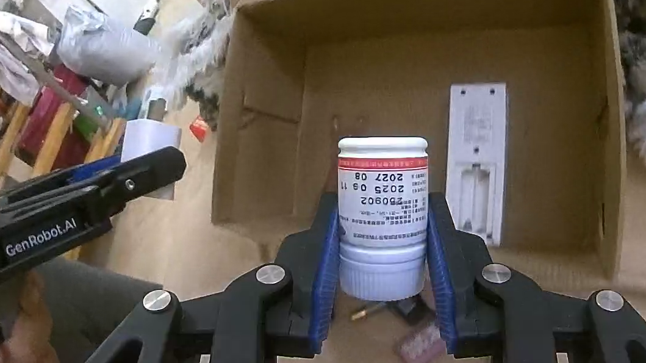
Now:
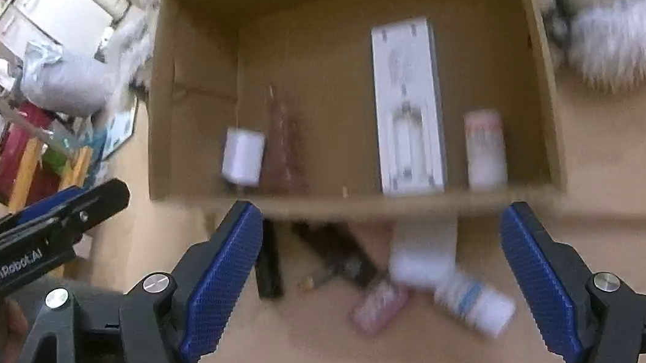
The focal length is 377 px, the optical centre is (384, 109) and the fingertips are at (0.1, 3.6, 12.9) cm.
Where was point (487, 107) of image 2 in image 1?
[550, 174]
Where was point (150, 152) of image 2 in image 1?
[216, 172]
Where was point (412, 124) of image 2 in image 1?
[479, 180]
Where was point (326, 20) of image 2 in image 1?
[402, 61]
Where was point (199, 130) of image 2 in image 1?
[264, 153]
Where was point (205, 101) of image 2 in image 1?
[271, 125]
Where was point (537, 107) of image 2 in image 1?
[598, 185]
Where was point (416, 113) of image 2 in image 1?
[485, 171]
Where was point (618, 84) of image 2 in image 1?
out of view
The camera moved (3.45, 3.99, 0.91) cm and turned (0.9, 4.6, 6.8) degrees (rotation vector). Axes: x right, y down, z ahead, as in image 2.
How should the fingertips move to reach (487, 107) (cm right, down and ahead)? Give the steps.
Same point in image 1: (550, 174)
Lens distortion: too large to triangulate
Depth ≈ 25.6 cm
Right of the camera ≈ 7.2 cm
Down from the camera ≈ -0.1 cm
From the fingertips = (right, down, depth) − fingertips = (7.2, -0.1, 25.6) − (0.1, 3.6, 12.9) = (7.1, -3.7, 12.7) cm
Between the fingers? no
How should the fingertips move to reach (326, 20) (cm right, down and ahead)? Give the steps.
Same point in image 1: (402, 61)
Lens distortion: small
With the camera's turn undone = (402, 61) rotated by (-0.9, -4.6, -6.8) degrees = (366, 67)
Disparity in y = 67 − 20 = 47 px
Pixels from centre = 67 − 109 = -42 px
Depth = (focal length × move down − pixels from centre × move ahead) / disparity = (377 × 3.99 − (-42) × 0.91) / 47 = (1504.23 − (-38.22)) / 47 = 1542.45 / 47 = 32.8 cm
Right of the camera ≈ -5.2 cm
Down from the camera ≈ -7.9 cm
From the fingertips = (right, down, depth) − fingertips = (-5.2, -7.9, 32.8) − (0.1, 3.6, 12.9) = (-5.3, -11.5, 19.9) cm
Between the fingers? no
